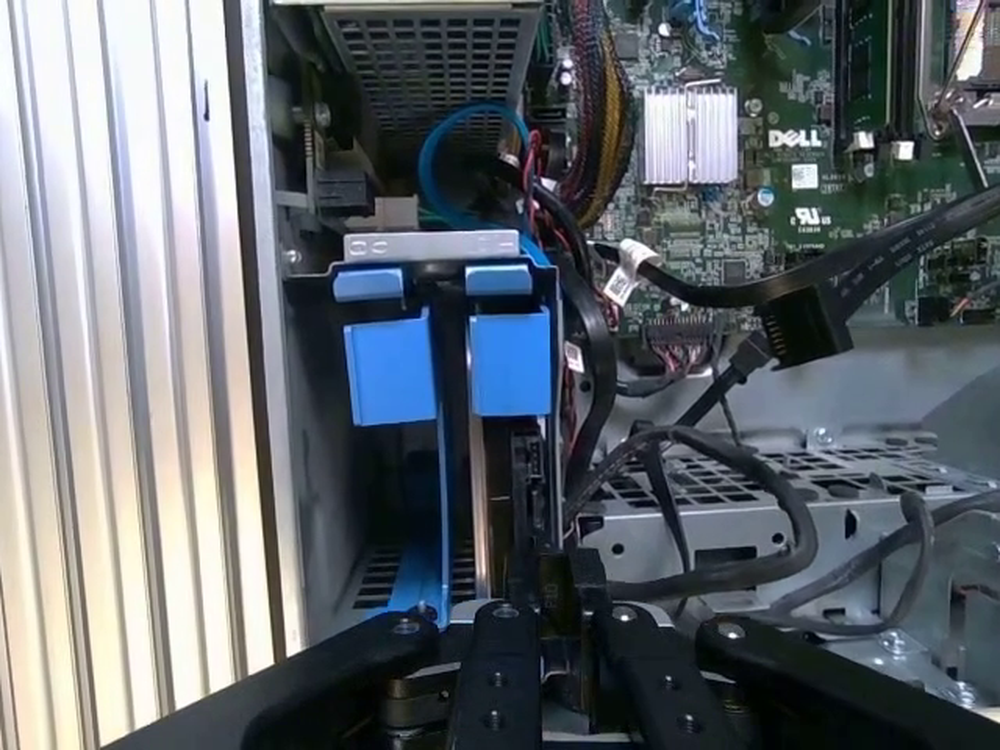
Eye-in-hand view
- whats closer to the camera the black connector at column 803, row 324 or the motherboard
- The black connector.
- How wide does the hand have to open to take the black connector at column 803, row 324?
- 15 mm.
